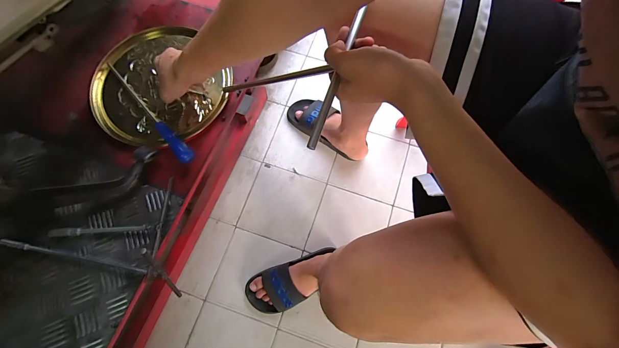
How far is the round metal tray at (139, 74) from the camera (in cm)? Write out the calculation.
Opposite edges: (90, 83), (232, 83)
Actual span across the view ≈ 27.5 cm
Apparent span = 232 - 90 = 142 px
Focal length ≈ 300 px
Distance = focal length · actual span / apparent span = 300 · 27.5 / 142 = 58.1 cm
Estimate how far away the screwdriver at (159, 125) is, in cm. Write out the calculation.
Opposite edges: (108, 65), (194, 157)
Actual span across the view ≈ 23.2 cm
Apparent span = √((194 - 108)² + (157 - 65)²) = 126 px
Distance = focal length · actual span / apparent span = 300 · 23.2 / 126 = 55.2 cm
